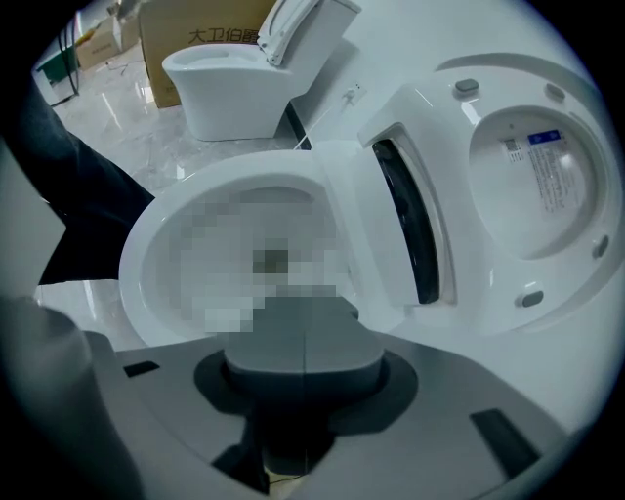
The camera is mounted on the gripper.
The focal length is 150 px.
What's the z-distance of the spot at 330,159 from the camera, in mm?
254 mm
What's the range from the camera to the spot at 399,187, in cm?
20.3 cm
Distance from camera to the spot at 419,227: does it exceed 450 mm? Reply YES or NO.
NO
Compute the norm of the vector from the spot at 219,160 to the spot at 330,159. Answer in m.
0.607 m
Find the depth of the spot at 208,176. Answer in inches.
7.5 in
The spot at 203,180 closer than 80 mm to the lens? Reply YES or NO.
NO
